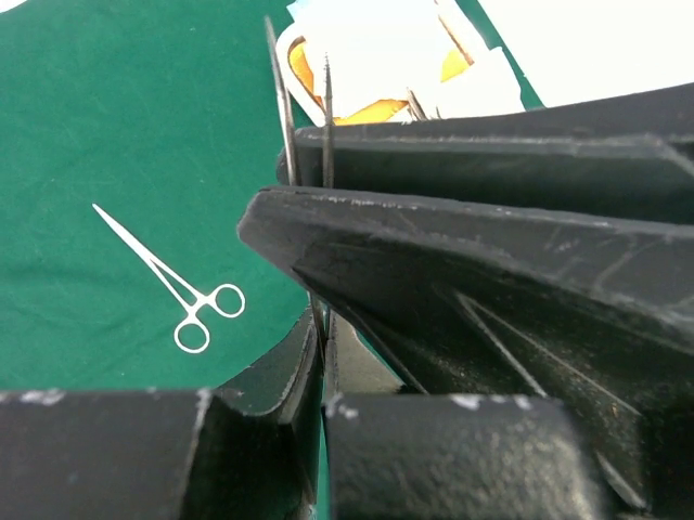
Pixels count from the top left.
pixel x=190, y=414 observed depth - 3.2 centimetres
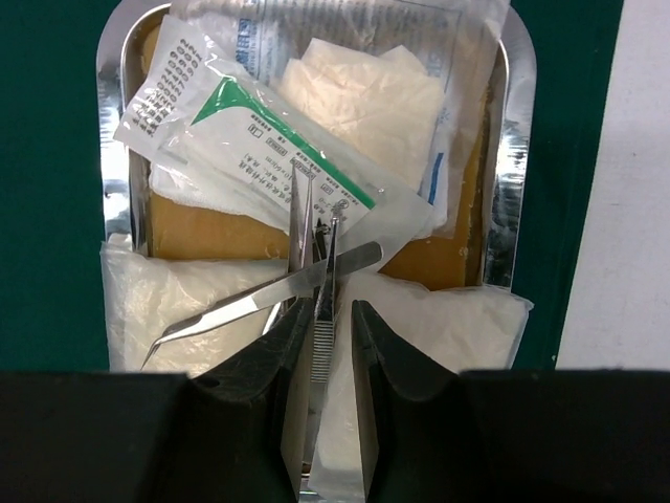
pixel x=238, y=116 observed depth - 16.2 centimetres
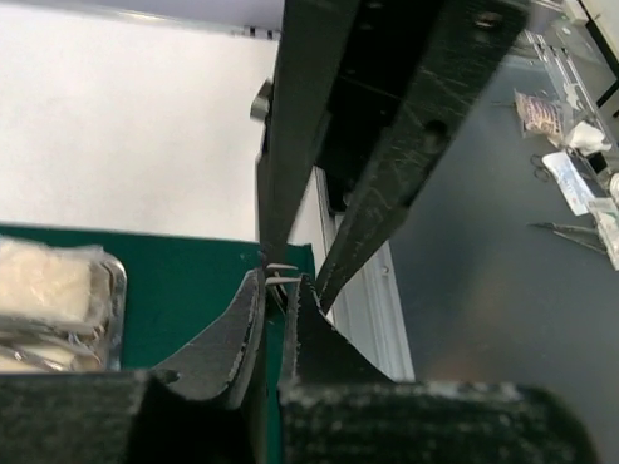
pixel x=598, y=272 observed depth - 73.1 centimetres
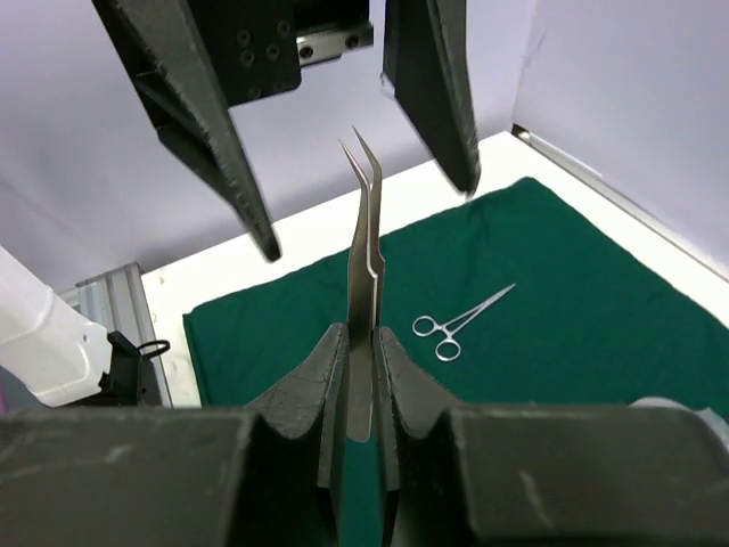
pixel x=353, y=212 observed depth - 73.0 centimetres
